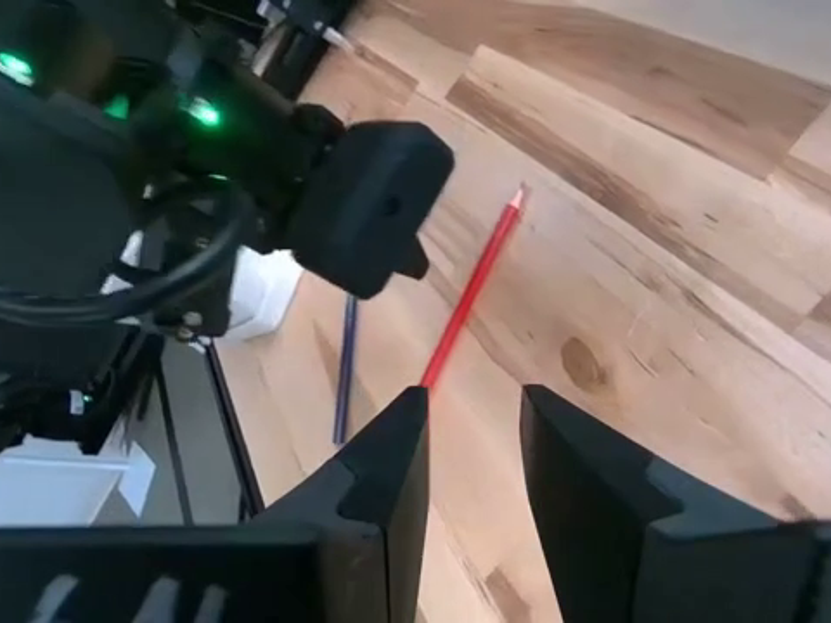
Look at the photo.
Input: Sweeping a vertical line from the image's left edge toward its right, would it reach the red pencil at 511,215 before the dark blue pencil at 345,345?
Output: no
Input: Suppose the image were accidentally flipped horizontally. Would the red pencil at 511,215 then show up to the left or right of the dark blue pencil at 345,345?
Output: left
